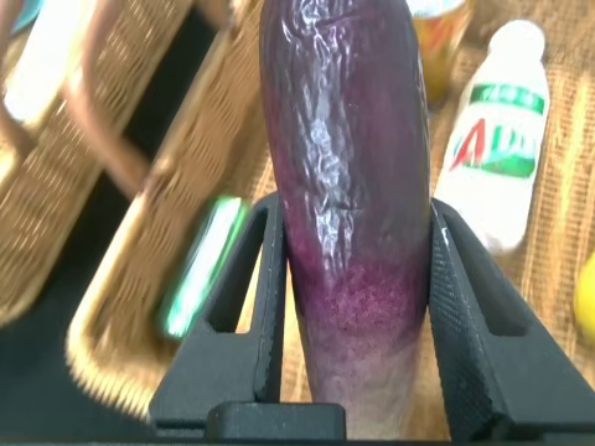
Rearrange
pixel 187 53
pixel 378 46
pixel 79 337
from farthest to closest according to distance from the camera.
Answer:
pixel 187 53 → pixel 79 337 → pixel 378 46

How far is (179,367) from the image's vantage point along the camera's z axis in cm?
7.0

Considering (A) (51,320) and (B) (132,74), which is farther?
(B) (132,74)

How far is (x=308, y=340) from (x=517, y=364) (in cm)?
5.3

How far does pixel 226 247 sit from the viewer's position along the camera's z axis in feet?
0.761

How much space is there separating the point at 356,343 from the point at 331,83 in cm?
6.0

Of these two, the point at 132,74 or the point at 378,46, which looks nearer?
the point at 378,46

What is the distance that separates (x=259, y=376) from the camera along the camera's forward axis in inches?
2.68

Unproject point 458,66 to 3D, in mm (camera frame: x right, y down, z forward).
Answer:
(115, -112, 282)

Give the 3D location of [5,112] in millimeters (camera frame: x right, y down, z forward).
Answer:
(-129, -49, 186)

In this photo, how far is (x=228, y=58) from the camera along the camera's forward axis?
232mm

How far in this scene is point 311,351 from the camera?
0.348 ft

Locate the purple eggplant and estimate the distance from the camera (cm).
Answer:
(343, 186), 8.5 cm

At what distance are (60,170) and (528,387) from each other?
25.2 cm

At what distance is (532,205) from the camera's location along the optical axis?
0.815 ft

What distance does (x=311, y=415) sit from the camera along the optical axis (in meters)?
0.063

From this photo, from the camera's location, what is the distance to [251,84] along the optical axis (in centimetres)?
26.5

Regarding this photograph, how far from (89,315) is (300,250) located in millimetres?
132
